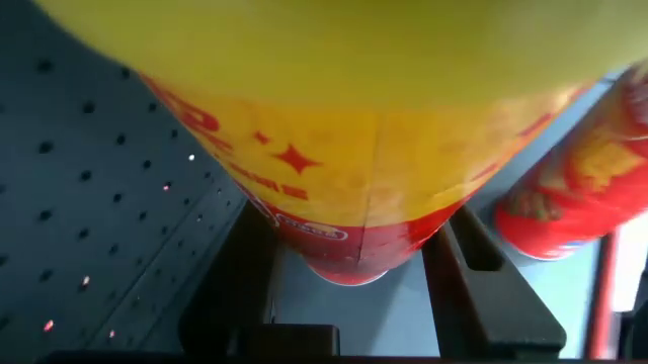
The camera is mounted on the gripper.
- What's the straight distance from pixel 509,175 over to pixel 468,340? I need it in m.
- Around 0.270 meters.
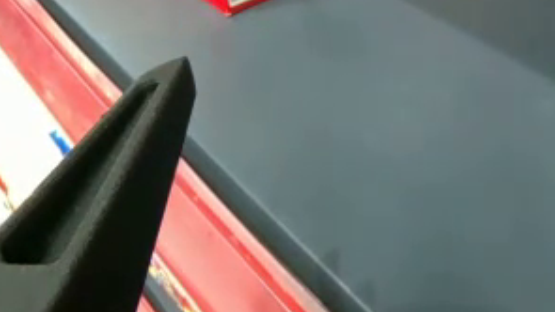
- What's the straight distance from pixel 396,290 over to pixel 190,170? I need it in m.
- Around 0.088 meters.
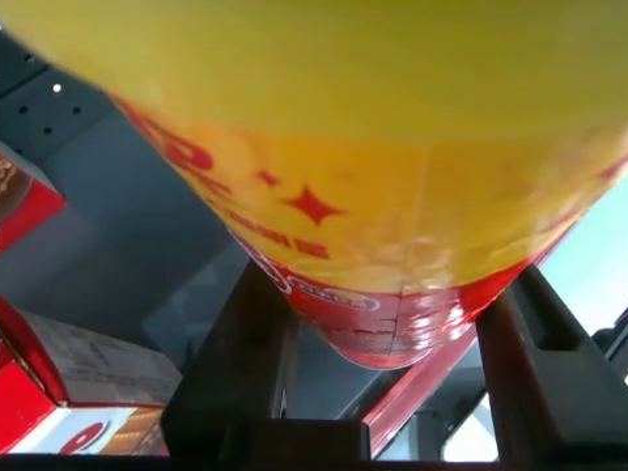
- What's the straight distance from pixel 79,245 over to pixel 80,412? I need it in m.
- Around 0.193 meters.
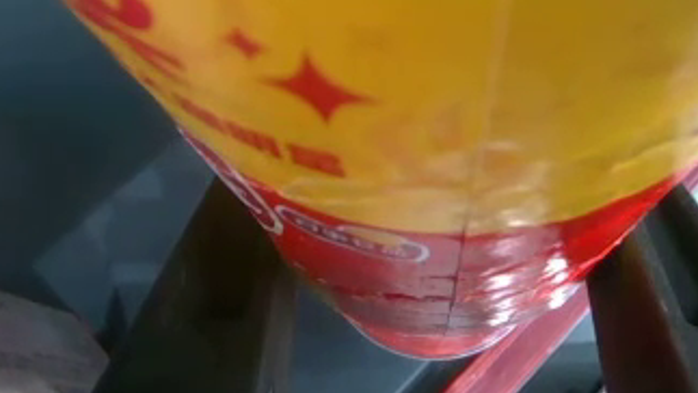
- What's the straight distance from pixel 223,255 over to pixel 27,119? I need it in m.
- Around 0.221 meters.
